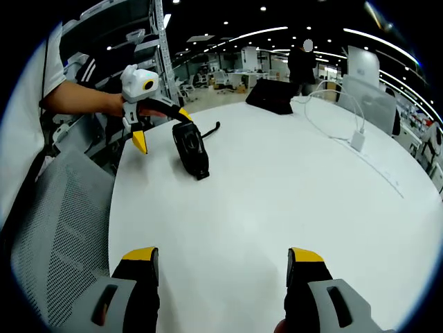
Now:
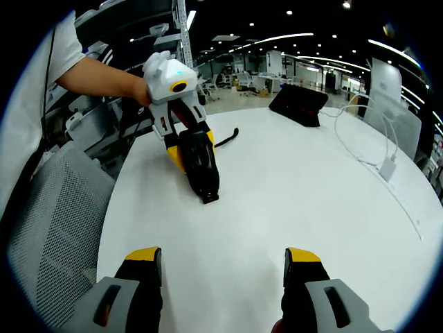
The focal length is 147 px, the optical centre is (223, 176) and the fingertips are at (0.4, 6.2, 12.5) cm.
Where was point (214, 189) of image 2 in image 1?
[205, 168]
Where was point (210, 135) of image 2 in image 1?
[197, 126]
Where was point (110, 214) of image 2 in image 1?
[113, 209]
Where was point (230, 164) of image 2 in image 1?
[215, 155]
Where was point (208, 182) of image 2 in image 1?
[199, 164]
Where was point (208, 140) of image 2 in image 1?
[197, 129]
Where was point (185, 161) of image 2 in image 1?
[179, 147]
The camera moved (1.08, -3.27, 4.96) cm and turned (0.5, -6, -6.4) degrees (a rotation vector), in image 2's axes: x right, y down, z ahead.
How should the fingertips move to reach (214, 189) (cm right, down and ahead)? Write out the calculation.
Match in image 1: (205, 168)
Lens distortion: small
Corrected for the turn = (205, 168) rotated by (-0.5, 6, 6.4) degrees = (221, 168)
Parallax in y = 168 - 189 = -21 px
Pixels from centre = 168 - 176 = -8 px
Depth = (focal length * move down - pixels from centre * move ahead) / parallax = (147 * (-3.27) - (-8) * 4.96) / (-21) = (-480.69 - (-39.68)) / (-21) = -441.01 / (-21) = 21.0 cm
Right of the camera = (x - centre x) * depth / focal length = (214 - 223) * 21.0 / 147 = -1.3 cm
Down from the camera = (y - centre y) * depth / focal length = (189 - 176) * 21.0 / 147 = 1.9 cm
Offset = (right, down, depth) - fingertips = (-1.3, 1.9, 21.0) - (0.4, 6.2, 12.5) = (-1.7, -4.3, 8.5) cm
If I closed now, would that point be between the fingertips? no
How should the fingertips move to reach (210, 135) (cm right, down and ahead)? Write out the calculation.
Match in image 1: (197, 126)
Lens distortion: small
Corrected for the turn = (197, 126) rotated by (-0.5, 6, 6.4) degrees = (218, 126)
Parallax in y = 126 - 135 = -9 px, too small to triangulate
Depth ~ 25.9 cm
Right of the camera ~ -2.5 cm
Down from the camera ~ -7.4 cm
Offset = (right, down, depth) - fingertips = (-2.5, -7.4, 25.9) - (0.4, 6.2, 12.5) = (-2.9, -13.6, 13.4) cm
If I closed now, would that point be between the fingertips? no
